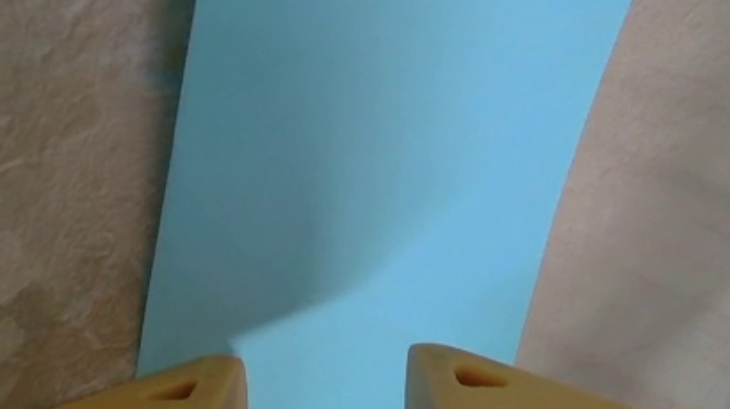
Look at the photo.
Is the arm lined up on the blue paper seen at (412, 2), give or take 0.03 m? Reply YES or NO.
NO.
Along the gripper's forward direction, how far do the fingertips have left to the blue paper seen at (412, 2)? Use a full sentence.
The forward offset of the blue paper seen at (412, 2) from the gripper's fingertips along the approach axis is 21 mm.
